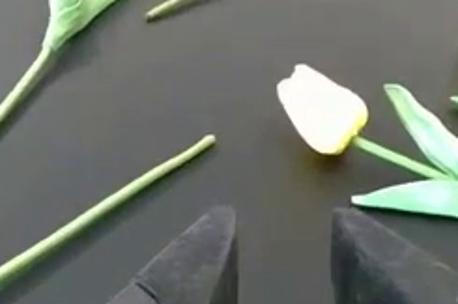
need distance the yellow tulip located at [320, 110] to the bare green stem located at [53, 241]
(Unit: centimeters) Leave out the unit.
13

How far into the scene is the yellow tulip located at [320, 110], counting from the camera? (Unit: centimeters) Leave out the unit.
28

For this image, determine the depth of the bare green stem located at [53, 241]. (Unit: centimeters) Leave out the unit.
23

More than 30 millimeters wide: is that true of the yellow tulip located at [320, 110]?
Yep

